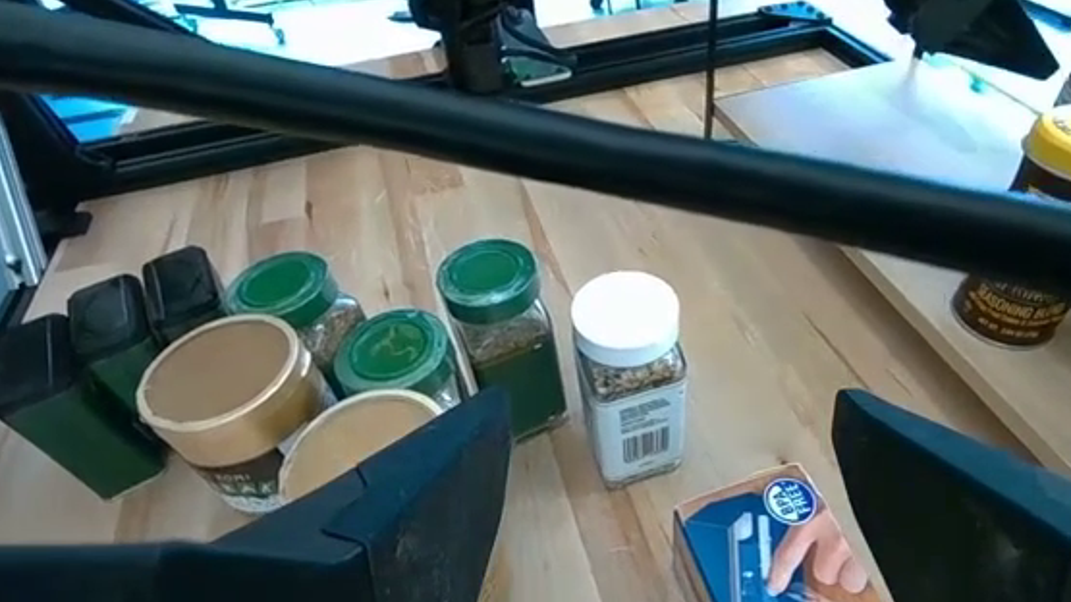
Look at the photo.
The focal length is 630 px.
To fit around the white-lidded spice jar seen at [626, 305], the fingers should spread 0.05 meters.
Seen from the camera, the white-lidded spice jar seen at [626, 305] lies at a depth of 0.25 meters.
